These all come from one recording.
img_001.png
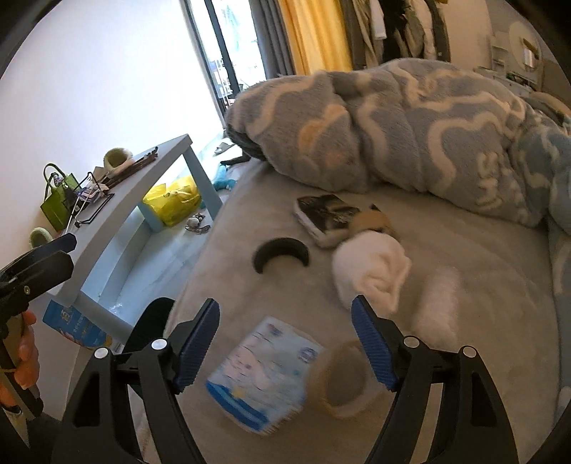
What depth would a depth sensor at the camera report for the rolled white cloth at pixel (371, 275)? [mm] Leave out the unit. 127
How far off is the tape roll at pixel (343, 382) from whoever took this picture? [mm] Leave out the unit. 121
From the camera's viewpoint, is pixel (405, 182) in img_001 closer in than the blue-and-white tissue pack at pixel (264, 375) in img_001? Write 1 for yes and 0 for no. 0
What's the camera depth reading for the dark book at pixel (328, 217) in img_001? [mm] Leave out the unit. 210
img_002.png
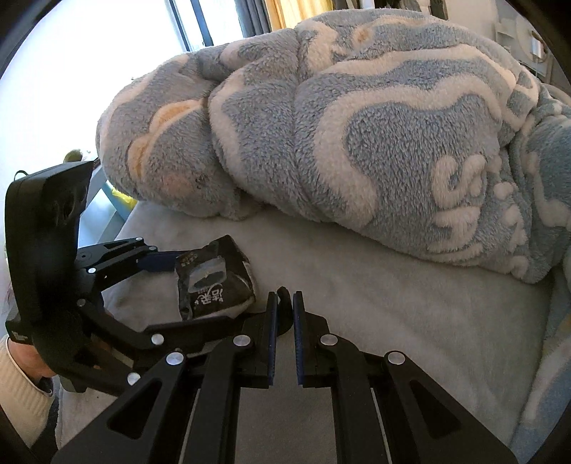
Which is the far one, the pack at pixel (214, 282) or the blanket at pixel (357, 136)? pack
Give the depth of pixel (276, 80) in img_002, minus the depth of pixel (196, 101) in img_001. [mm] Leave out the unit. -1441
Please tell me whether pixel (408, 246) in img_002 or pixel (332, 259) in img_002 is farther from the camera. pixel (332, 259) in img_002
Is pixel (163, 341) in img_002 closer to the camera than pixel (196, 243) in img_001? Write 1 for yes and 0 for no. 1
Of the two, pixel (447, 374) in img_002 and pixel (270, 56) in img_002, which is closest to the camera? pixel (447, 374) in img_002
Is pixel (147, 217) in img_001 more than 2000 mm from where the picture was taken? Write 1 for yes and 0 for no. 0
